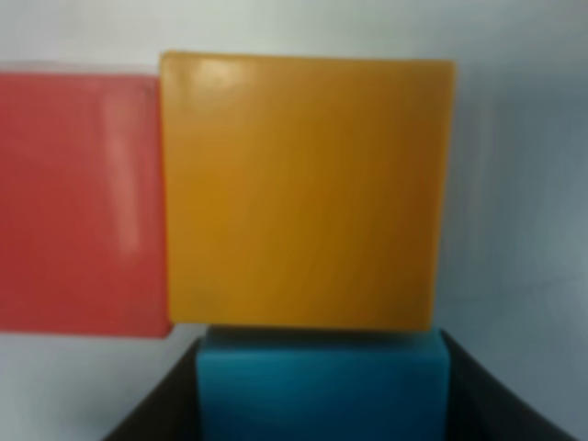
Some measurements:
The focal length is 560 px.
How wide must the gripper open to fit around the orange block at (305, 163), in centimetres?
4.0
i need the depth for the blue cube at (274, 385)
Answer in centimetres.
9.2
